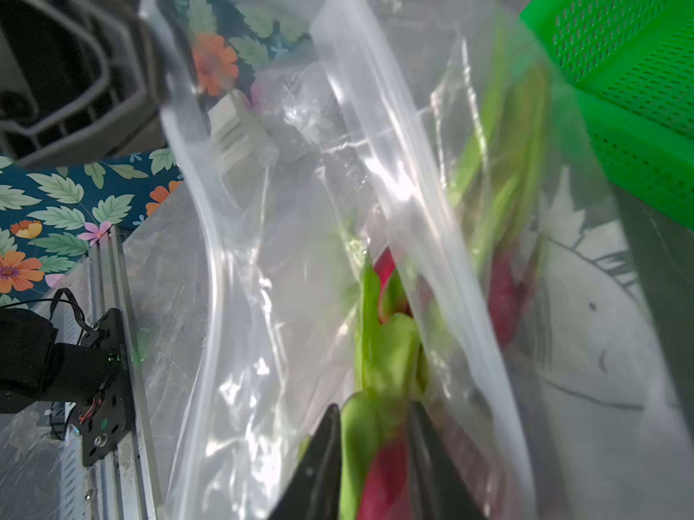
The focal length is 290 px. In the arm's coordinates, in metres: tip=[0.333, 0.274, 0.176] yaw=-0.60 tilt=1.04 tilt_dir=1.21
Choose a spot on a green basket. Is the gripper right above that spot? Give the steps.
Green basket: pixel (666, 63)
Where the gripper would land: (367, 419)
Gap right in the picture ≈ 0.240 m
Gap up in the picture ≈ 0.277 m
Picture right, in the arm's axes = (cos(yaw), sin(yaw)) = (cos(-0.60), sin(-0.60)) = (0.825, -0.565)
Picture up, in the arm's axes = (-sin(yaw), cos(yaw)) = (0.565, 0.825)
Move = gap right * picture right + gap up * picture up = 0.240 * (0.825, -0.565) + 0.277 * (0.565, 0.825) = (0.355, 0.093) m
Goal = tip + move = (0.333, 0.274) + (0.355, 0.093) = (0.688, 0.367) m
Distance to move = sqrt(0.355^2 + 0.093^2) = 0.367 m
Lined up (within 0.02 m)? 0.367 >= 0.02, so no
